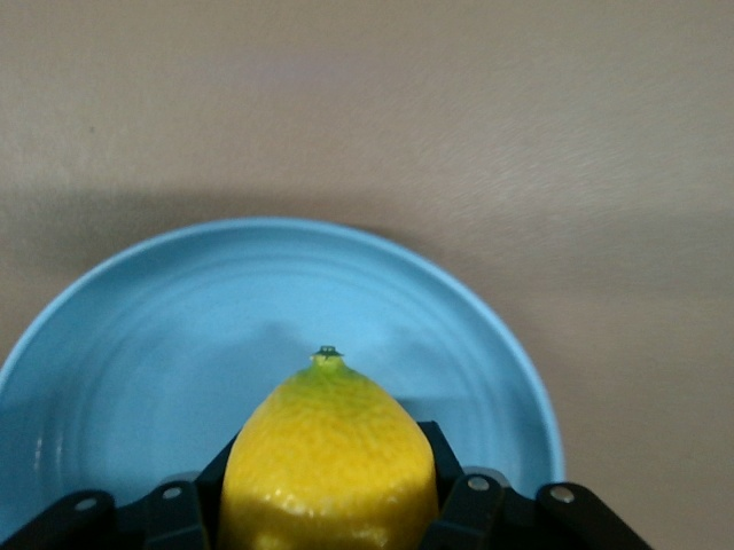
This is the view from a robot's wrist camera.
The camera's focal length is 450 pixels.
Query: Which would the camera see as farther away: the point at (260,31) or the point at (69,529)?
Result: The point at (260,31)
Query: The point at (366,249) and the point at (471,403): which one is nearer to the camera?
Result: The point at (366,249)
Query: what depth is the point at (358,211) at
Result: 6in
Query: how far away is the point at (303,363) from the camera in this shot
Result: 6in
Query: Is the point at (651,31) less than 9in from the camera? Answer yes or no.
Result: Yes
